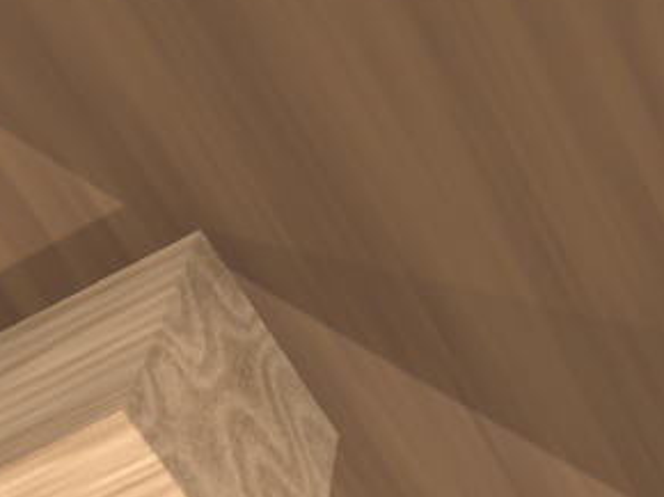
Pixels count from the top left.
<question>Where along the depth axis is the spot at [445, 417], counting from the camera?</question>
<answer>around 10.3 inches</answer>
<question>Which has more distance from the camera: the spot at [30, 184] or the spot at [113, 472]?</question>
<answer>the spot at [30, 184]</answer>
<question>Has the spot at [369, 289] got more than 20 inches of space between it and the camera?</question>
<answer>no</answer>
<question>What's the distance from my viewpoint to the spot at [65, 5]?</question>
<answer>around 9.2 inches</answer>
<question>Tell me the distance from the viewpoint to the spot at [655, 488].</question>
<answer>around 10.4 inches</answer>
<question>Not the pixel distance, the real one: how far is the spot at [369, 289] from the spot at [65, 5]?</question>
<answer>around 2.9 inches</answer>
<question>What is the direct line distance between the spot at [30, 184] and the spot at [655, 488]?</question>
<answer>around 5.2 inches</answer>
